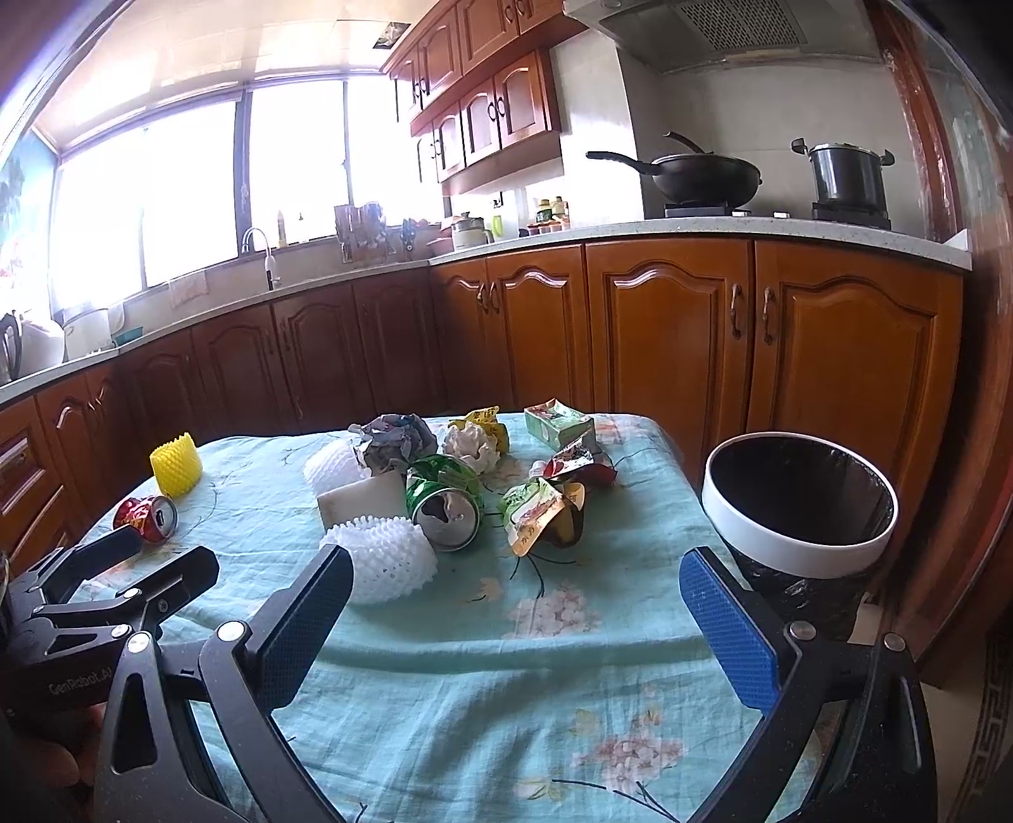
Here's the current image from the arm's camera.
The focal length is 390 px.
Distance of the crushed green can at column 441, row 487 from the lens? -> Looks like 0.30 m.
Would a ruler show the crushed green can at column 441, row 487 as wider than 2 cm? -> yes
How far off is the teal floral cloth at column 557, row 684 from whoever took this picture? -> I'd say 0.18 m.
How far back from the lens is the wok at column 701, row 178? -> Its depth is about 0.75 m.
